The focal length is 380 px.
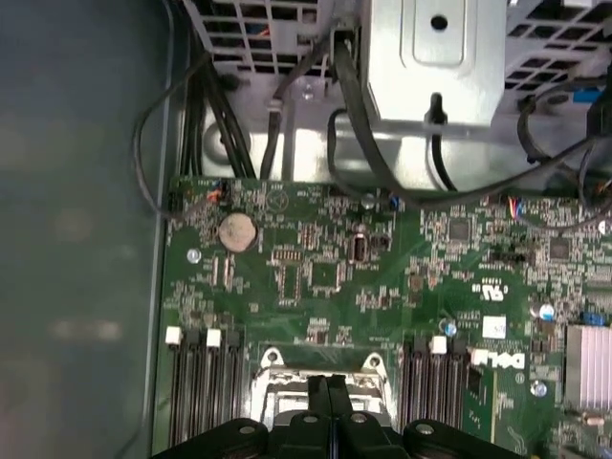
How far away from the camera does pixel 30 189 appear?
10.8 centimetres

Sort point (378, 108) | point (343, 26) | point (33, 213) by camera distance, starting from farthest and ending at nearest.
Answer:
point (343, 26), point (378, 108), point (33, 213)

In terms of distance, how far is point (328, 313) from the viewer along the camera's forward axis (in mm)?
211

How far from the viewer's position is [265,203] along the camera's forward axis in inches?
8.37

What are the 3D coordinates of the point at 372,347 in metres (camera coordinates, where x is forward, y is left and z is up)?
(0.210, -0.038, -0.063)

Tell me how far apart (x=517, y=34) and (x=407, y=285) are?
13.1 cm

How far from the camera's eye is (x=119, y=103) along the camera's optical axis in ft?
0.515

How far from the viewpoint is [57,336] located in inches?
4.88

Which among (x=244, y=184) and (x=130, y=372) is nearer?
(x=130, y=372)

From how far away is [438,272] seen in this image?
21.3cm

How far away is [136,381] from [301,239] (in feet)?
0.365

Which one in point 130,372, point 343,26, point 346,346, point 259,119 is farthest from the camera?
point 259,119

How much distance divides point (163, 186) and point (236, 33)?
3.39 inches

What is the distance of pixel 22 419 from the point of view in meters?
0.109

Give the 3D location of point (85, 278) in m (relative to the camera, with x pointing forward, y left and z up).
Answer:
(0.139, 0.081, -0.016)

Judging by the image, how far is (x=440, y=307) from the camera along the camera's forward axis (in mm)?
212

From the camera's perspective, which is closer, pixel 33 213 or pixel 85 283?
pixel 33 213

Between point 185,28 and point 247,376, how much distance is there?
7.79 inches

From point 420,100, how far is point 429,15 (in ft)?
0.102

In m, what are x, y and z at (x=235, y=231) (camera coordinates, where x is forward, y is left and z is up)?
(0.205, 0.037, 0.002)

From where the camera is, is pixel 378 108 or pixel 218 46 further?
pixel 218 46

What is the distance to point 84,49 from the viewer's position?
0.432ft

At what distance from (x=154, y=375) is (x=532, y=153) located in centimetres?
23.8
